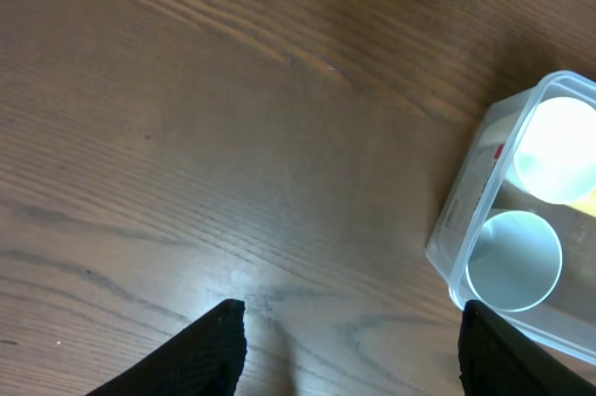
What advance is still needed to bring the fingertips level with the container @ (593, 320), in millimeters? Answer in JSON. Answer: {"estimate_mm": 222}
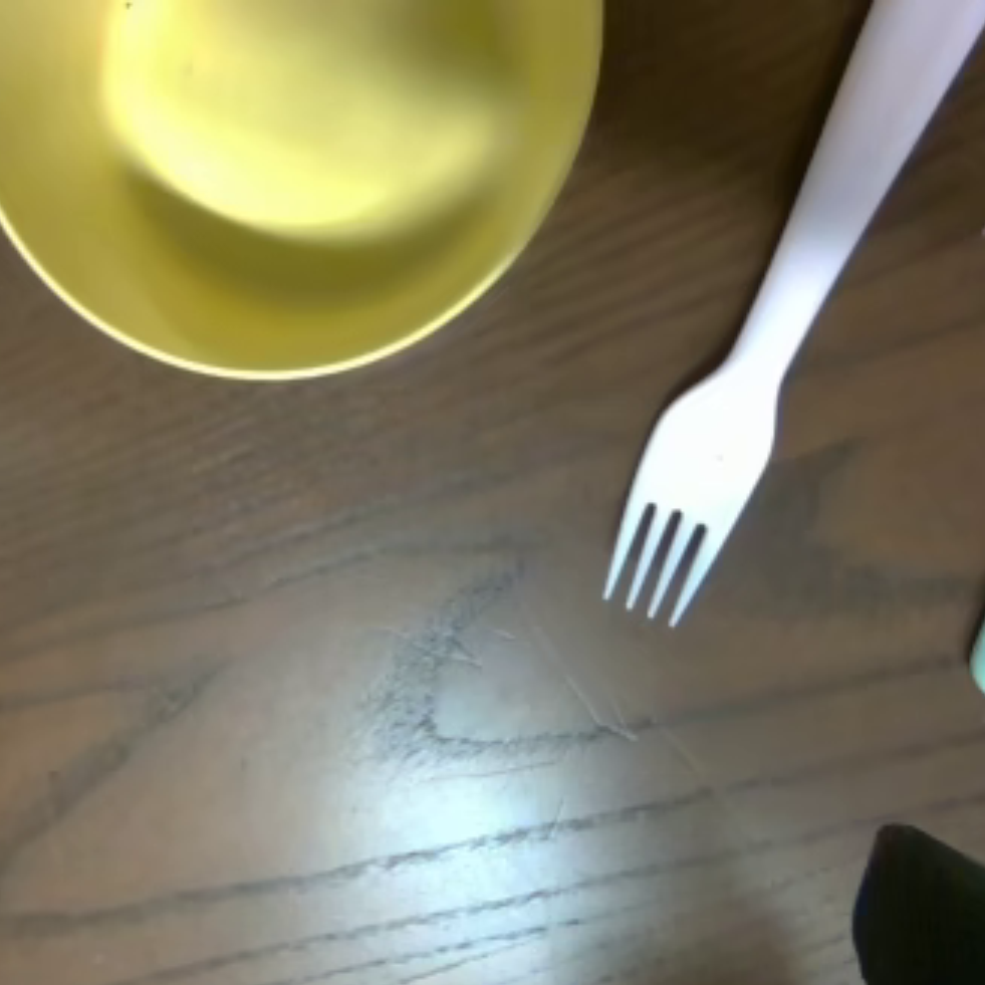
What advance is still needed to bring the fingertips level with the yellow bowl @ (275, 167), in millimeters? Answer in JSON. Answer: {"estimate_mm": 161}
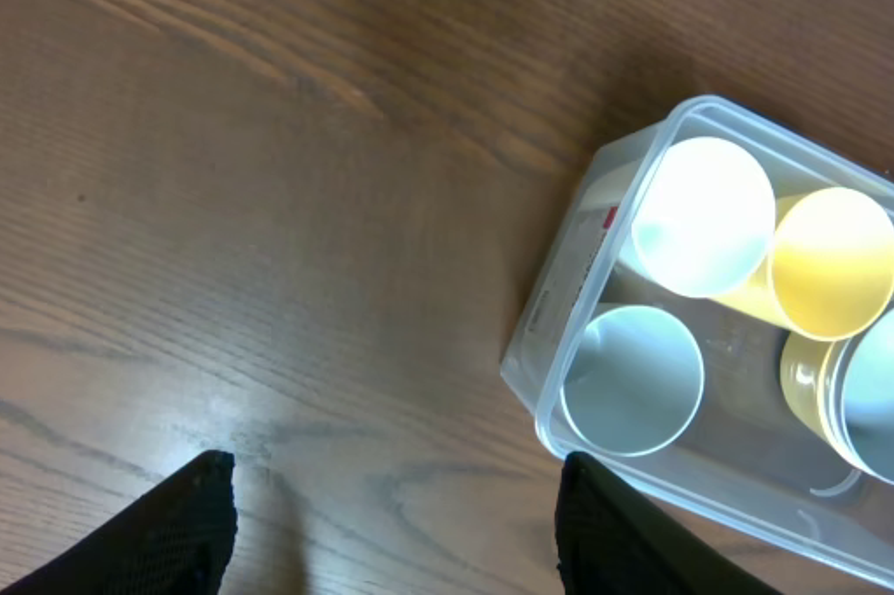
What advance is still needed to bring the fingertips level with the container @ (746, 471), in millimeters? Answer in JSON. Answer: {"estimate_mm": 226}
